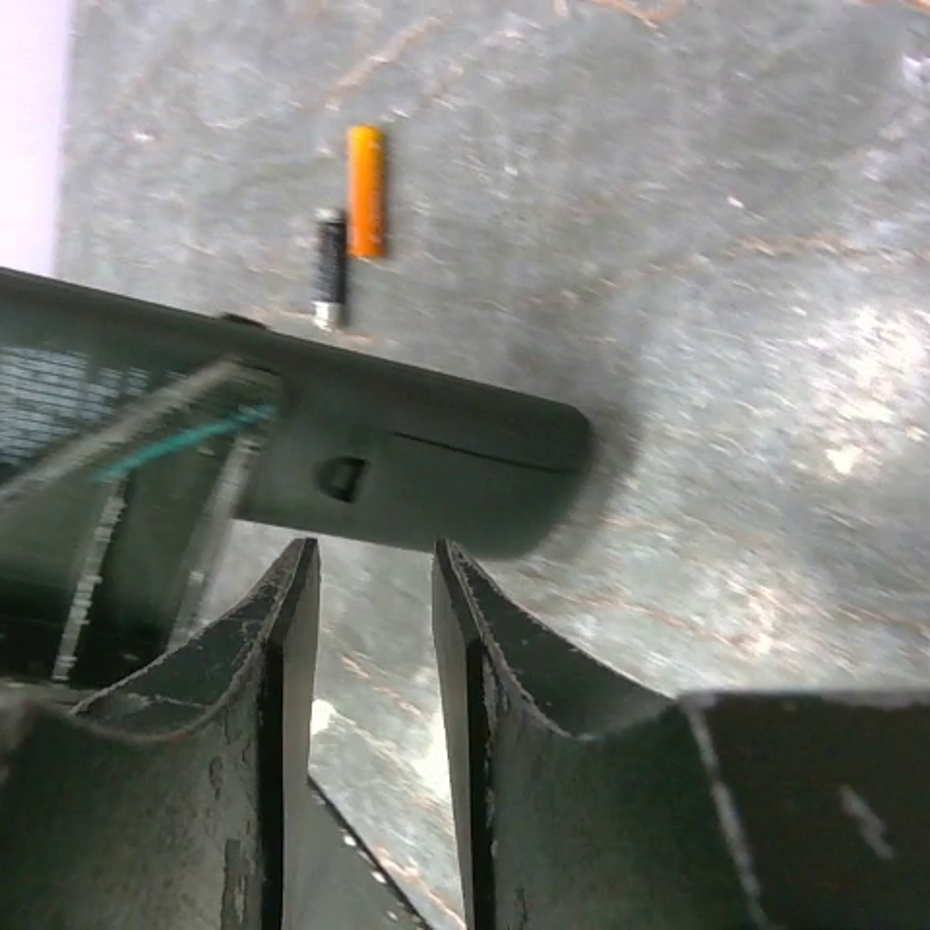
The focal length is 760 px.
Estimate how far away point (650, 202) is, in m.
0.185
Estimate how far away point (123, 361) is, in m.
0.144
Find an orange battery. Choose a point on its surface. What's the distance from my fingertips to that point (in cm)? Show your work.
Where the fingertips would meet: at (372, 559), depth ≈ 14.9 cm
Orange battery: at (363, 136), depth ≈ 25.2 cm
Forward = object depth − fingertip depth = 25.2 − 14.9 = 10.3 cm
Right of the fingertips ≈ -0.5 cm
Down from the fingertips ≈ -12.8 cm
Straight-line distance = √(forward² + right² + down²) = √(10.3² + (-0.5)² + (-12.8)²) = 16.4 cm
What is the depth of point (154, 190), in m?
0.396
